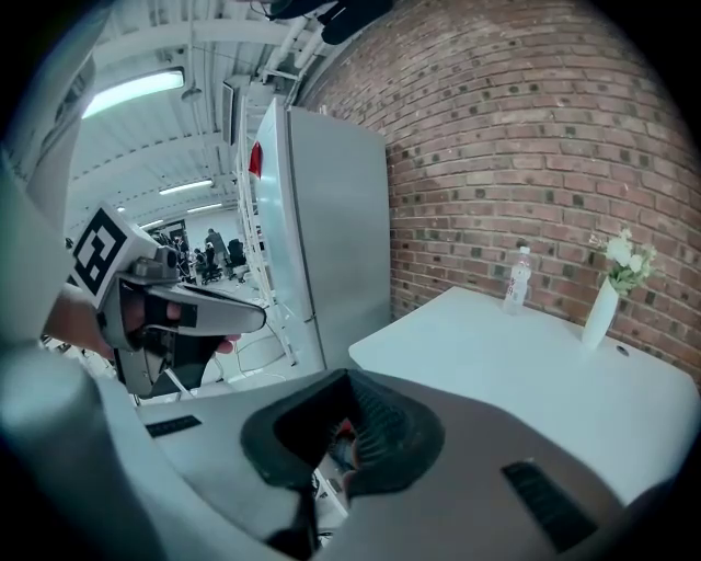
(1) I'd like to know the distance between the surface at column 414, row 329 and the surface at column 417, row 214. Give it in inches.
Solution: 22.3 in
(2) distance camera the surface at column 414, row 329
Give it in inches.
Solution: 17.3 in
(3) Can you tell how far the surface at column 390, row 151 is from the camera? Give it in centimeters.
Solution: 71.9 cm
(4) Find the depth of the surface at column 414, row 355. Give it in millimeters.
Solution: 349 mm
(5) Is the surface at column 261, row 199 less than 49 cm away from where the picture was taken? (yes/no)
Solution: no
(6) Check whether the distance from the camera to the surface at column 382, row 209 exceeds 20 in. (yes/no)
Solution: yes
